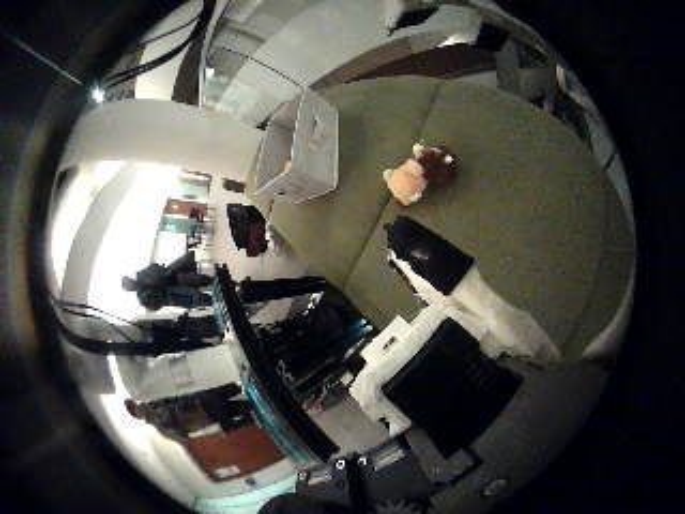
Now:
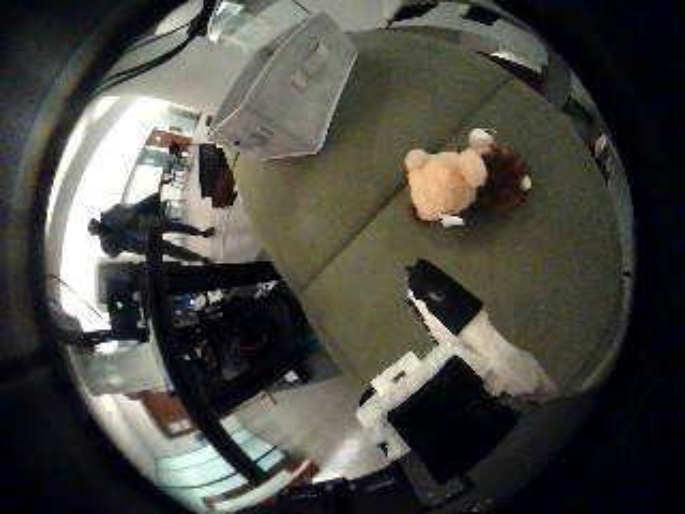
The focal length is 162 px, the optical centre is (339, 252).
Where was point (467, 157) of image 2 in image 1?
[407, 163]
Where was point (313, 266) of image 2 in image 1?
[350, 260]
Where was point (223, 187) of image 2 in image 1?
[256, 237]
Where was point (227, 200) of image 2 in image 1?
[260, 248]
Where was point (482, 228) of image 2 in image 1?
[443, 196]
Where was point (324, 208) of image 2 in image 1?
[348, 221]
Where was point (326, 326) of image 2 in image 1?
[368, 300]
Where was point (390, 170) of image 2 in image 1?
[381, 185]
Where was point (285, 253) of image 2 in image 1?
[328, 259]
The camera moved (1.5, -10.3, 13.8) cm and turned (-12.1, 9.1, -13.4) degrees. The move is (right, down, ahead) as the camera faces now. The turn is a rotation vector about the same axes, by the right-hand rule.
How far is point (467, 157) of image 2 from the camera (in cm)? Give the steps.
Match in image 1: (407, 163)
Lens distortion: too large to triangulate
Estimated depth: about 10.2 cm
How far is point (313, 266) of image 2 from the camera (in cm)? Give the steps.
Match in image 1: (350, 260)
Lens distortion: small
Without the rotation = (350, 260) rotated by (12.1, -9.1, 13.4) degrees = (326, 225)
Shift in y = 225 - 266 = -41 px
Pixels from centre = 225 - 252 = -27 px
Depth = (focal length * move down - pixels from centre * move ahead) / shift = (162 * (-10.3) - (-27) * 13.8) / (-41) = (-1668.6 - (-372.6)) / (-41) = -1296 / (-41) = 31.6 cm
